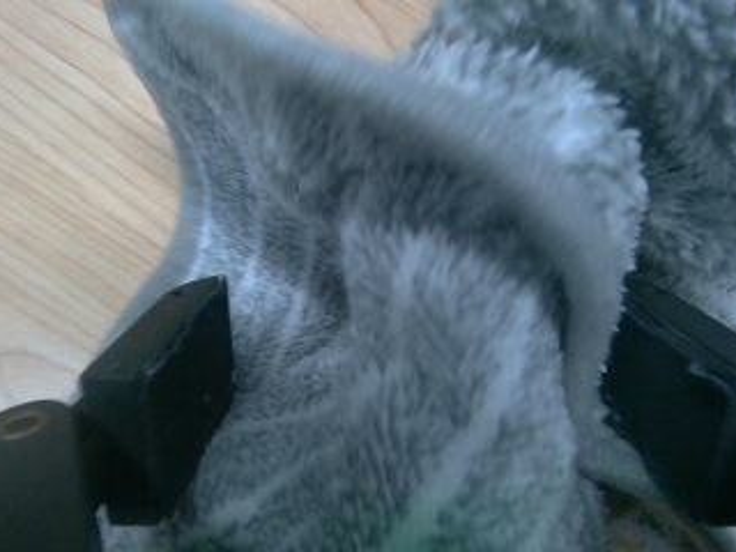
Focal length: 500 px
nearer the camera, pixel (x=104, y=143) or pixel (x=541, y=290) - Pixel (x=541, y=290).
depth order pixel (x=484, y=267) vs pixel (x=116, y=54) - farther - Pixel (x=116, y=54).
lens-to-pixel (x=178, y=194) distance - 12.9 cm.
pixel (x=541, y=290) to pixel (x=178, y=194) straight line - 9.7 cm.
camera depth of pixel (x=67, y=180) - 13.3 cm.
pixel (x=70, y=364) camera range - 12.4 cm.
